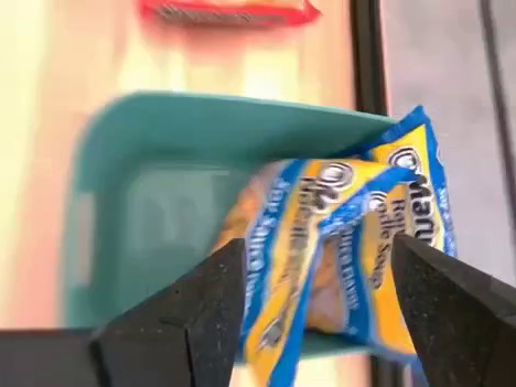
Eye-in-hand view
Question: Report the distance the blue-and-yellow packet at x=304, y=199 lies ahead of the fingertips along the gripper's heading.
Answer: Around 77 millimeters

